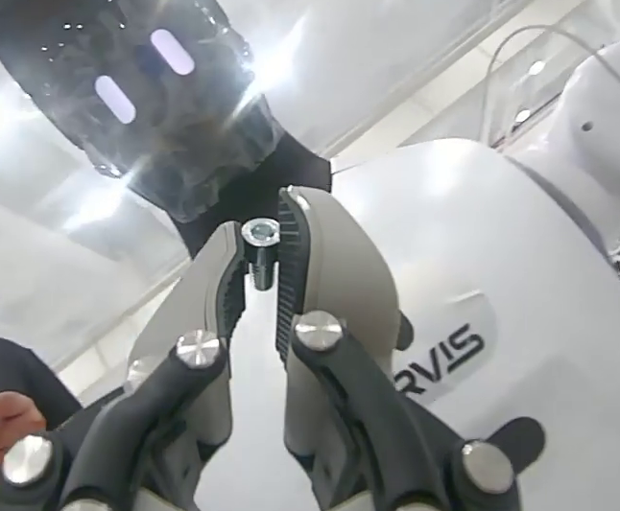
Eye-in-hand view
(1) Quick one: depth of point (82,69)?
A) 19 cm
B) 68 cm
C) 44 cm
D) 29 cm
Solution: D)
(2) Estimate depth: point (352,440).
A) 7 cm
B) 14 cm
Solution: A)
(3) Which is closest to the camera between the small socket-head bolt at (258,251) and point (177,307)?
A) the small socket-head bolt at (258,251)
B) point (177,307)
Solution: B)
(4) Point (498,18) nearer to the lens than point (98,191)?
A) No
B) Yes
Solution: A)
